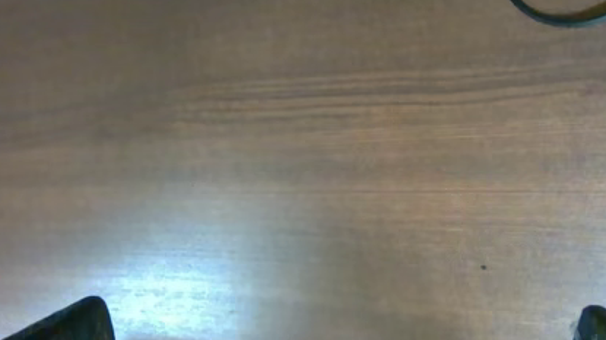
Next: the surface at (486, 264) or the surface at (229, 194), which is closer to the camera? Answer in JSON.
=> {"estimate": "surface at (486, 264)"}
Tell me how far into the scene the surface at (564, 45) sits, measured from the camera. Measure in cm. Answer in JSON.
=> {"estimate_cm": 33.1}
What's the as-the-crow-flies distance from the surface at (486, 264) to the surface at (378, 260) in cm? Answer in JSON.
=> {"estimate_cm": 9.3}
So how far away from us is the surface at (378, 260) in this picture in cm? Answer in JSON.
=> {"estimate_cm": 42.1}
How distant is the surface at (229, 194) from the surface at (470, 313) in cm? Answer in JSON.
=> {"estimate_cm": 25.1}
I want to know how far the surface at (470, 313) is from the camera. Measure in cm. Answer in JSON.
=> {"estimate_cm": 39.0}
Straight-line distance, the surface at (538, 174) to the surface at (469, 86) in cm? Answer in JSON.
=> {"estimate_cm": 8.7}
